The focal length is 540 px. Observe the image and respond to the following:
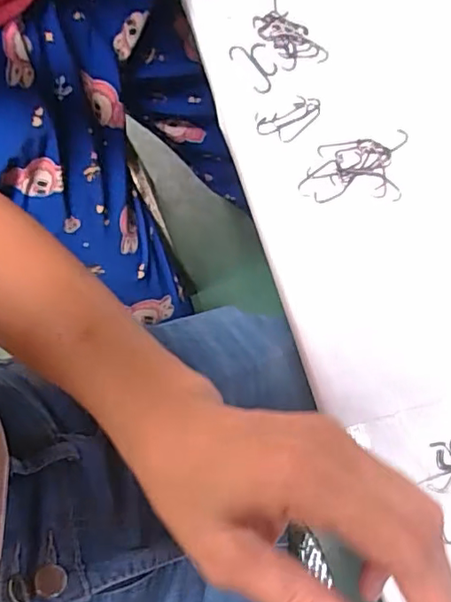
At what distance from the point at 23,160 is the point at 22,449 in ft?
1.05

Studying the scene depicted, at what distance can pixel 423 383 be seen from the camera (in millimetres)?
343

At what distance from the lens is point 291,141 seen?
0.41 meters

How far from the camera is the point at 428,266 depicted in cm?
37.3

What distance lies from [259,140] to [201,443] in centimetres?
28.2

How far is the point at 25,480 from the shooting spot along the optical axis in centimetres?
31.4

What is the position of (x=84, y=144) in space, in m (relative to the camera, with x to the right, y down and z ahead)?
(-0.141, -0.153, 0.596)

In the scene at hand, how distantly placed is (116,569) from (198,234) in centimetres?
112.4

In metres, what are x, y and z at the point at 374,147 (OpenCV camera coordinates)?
(0.109, -0.107, 0.403)

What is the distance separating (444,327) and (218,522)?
239 mm

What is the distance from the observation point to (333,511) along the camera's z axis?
0.15 meters

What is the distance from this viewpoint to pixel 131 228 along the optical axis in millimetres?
653

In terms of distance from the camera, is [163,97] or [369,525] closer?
[369,525]

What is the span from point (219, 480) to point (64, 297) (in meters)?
0.13

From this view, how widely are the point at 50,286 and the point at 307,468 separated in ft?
0.55

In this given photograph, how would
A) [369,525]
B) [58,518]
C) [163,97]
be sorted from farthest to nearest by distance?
[163,97], [58,518], [369,525]

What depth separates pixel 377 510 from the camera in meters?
0.15

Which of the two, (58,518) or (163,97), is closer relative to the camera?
(58,518)

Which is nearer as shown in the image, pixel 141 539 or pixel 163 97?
pixel 141 539

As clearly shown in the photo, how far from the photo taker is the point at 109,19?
2.054 ft

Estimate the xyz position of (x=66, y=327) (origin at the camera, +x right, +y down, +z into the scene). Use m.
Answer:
(-0.070, 0.014, 0.251)

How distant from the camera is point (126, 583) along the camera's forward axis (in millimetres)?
307

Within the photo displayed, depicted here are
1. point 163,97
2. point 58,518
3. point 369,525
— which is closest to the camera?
point 369,525
